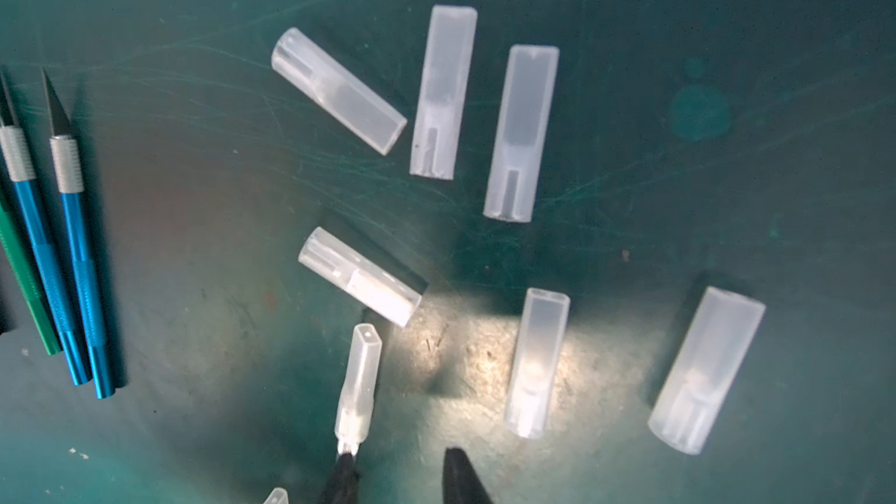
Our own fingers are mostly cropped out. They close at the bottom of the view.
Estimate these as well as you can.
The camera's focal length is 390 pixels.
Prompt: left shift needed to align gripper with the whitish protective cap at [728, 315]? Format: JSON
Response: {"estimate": false}

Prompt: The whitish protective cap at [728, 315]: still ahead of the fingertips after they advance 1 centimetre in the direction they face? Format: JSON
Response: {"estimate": true}

